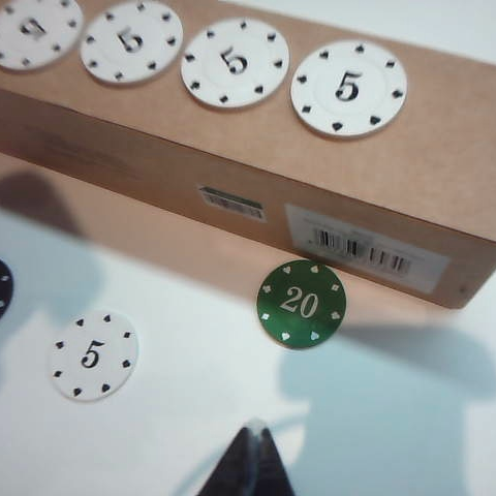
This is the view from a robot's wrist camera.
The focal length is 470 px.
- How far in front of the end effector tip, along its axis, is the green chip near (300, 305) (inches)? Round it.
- 4 in ahead.
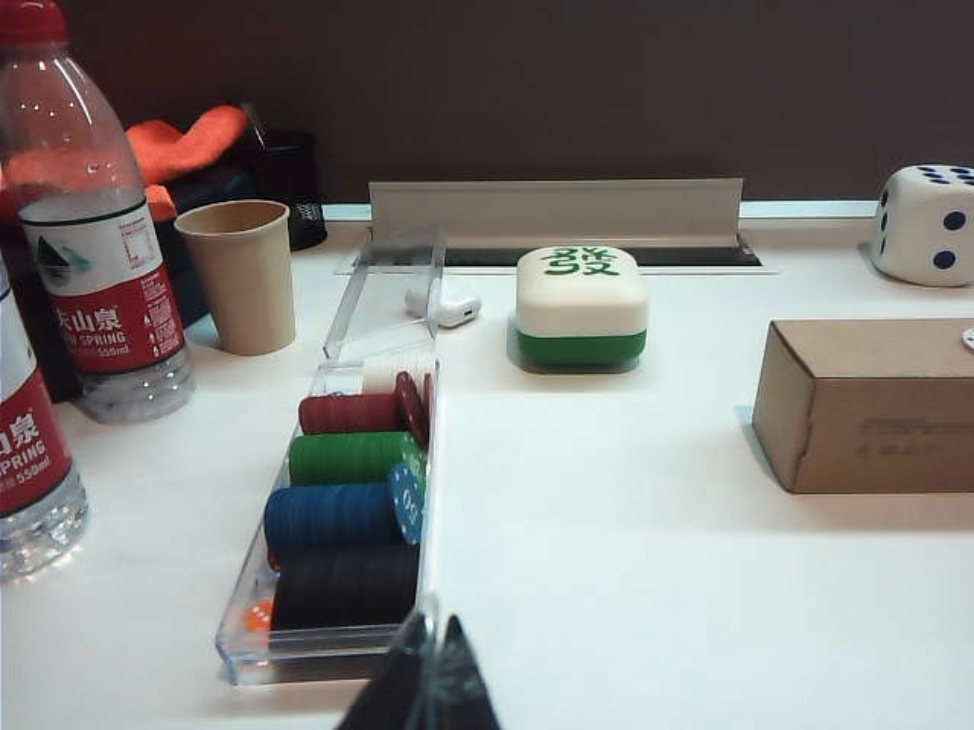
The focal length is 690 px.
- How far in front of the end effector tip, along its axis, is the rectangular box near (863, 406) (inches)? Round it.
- 8 in ahead.
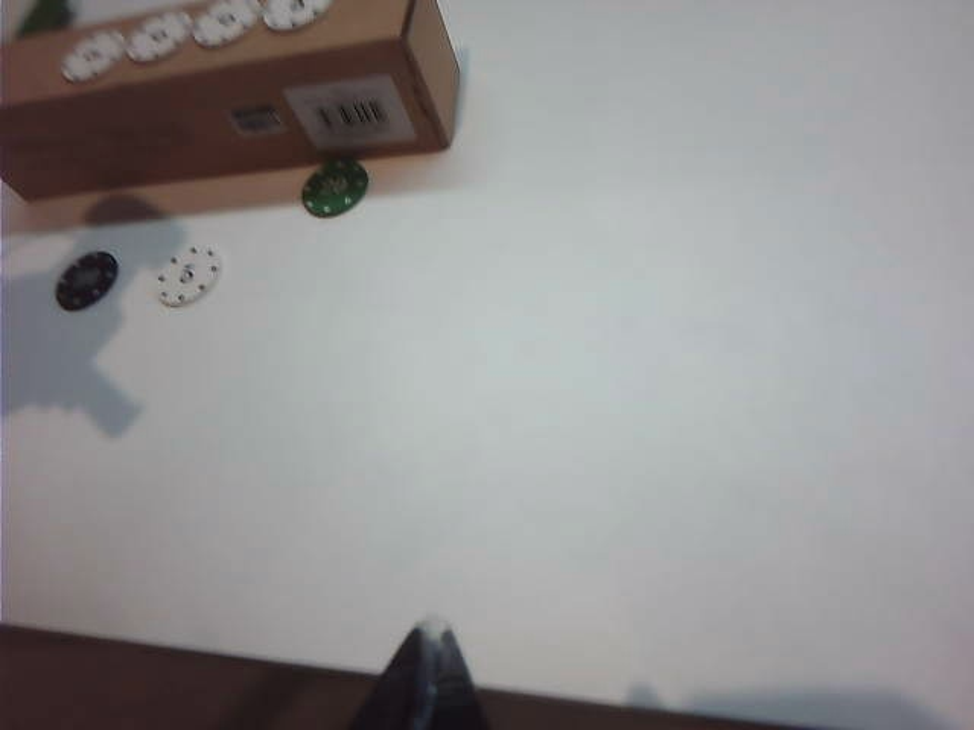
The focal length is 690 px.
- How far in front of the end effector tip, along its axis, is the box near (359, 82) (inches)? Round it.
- 12 in ahead.
